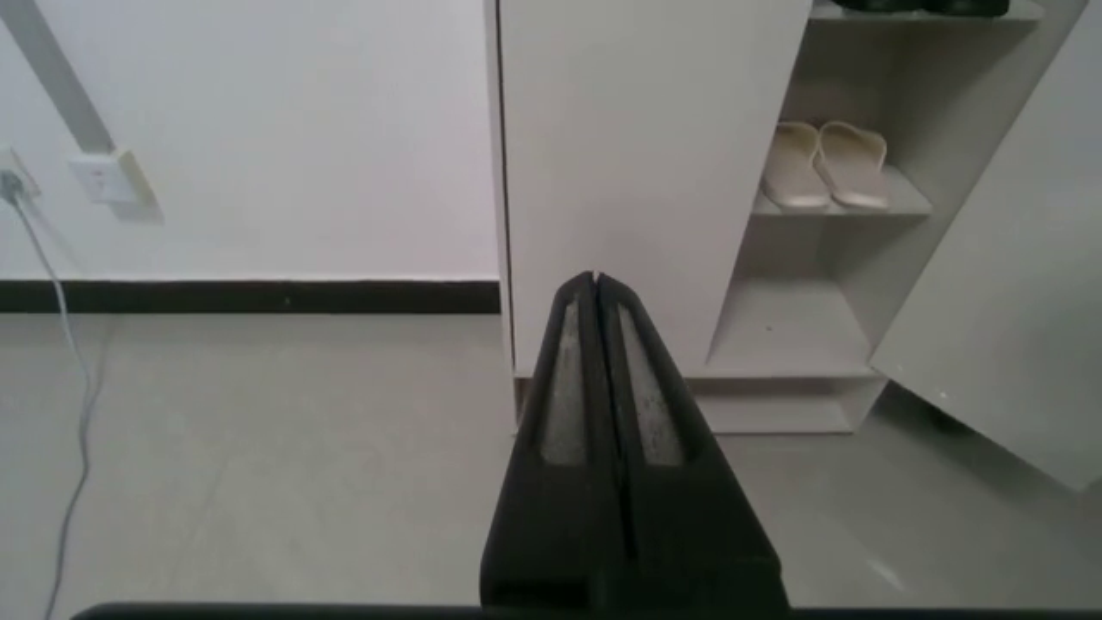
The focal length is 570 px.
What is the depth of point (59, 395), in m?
0.966
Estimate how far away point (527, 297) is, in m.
0.698
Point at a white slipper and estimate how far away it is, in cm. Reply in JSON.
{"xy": [851, 154], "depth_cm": 77.3}
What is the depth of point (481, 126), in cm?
84.0
